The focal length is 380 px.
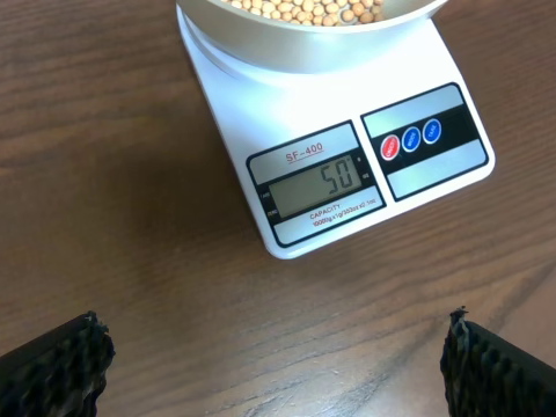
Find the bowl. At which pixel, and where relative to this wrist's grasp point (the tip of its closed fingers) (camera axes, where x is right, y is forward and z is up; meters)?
(300, 29), offset (0.009, 0.043, 0.100)

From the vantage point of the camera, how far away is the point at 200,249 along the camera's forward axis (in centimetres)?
22.2

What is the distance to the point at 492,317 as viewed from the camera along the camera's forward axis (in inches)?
8.80

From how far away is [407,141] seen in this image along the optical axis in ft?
0.73

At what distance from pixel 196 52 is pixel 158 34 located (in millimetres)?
48

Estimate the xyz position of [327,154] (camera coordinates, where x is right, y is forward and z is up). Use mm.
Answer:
(28, 218, 31)

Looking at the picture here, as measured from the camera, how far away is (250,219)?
0.745 ft

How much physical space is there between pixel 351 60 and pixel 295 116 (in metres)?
0.05

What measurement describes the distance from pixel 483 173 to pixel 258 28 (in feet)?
0.53

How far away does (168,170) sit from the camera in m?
0.23

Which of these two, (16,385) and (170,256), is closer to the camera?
(16,385)

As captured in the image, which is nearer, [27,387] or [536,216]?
[27,387]

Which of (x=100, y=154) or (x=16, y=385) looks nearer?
(x=16, y=385)

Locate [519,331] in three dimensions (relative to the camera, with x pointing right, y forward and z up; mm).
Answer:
(145, 223, -74)

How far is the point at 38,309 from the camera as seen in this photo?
0.21m

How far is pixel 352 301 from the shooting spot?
0.724ft

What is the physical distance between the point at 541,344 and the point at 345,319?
0.12m

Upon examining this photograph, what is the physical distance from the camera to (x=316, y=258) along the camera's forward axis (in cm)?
22.5
